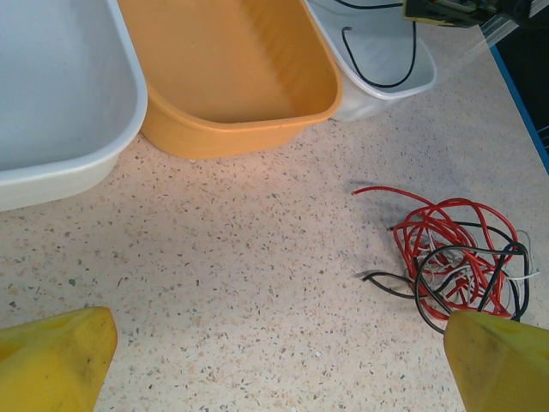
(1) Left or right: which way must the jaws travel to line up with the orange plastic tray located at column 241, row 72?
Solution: left
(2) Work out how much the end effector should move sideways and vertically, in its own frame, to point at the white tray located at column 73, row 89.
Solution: 14.1cm to the left, then 4.1cm up
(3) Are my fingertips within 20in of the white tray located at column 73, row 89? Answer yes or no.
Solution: yes
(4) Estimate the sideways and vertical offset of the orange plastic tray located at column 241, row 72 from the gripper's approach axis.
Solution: 3.7cm to the left, then 4.2cm up
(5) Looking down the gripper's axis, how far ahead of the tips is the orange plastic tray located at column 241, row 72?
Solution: 26.2cm
